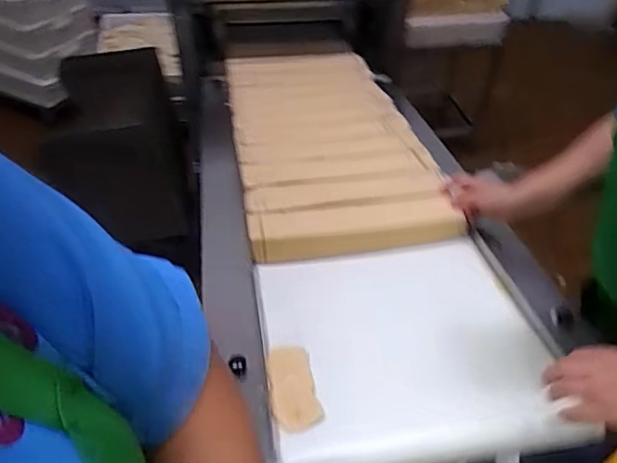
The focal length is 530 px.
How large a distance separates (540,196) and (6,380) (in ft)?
2.836

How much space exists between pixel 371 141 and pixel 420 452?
66.6cm

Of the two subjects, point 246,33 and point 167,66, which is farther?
point 167,66

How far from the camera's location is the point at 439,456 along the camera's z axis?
0.632 metres

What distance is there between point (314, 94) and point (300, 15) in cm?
46.0

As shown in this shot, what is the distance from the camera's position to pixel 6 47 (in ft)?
8.172

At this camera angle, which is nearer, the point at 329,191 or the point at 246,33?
the point at 329,191

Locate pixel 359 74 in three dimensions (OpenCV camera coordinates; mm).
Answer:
(135, -416, 1395)

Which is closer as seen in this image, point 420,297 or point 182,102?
point 420,297

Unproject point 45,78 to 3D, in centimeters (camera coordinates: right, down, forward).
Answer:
(-112.0, -65.4, 231.8)

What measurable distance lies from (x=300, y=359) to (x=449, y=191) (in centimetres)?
44.1

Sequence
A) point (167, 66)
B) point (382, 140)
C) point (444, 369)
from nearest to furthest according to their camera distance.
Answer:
1. point (444, 369)
2. point (382, 140)
3. point (167, 66)

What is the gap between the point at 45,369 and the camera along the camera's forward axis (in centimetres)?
24.5

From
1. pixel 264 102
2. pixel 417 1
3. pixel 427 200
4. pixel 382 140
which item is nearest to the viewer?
pixel 427 200

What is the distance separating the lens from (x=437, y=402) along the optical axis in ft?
2.697

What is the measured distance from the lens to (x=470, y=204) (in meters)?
0.923

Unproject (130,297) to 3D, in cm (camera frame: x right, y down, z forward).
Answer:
(-9.7, 3.6, 29.4)

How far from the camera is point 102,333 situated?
27.6 centimetres

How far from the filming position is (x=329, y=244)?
891 millimetres

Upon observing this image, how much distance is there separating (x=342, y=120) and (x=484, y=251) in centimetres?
47.1

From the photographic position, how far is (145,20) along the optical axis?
2.556 metres

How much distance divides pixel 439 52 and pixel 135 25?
1.468m

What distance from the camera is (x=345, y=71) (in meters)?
1.412
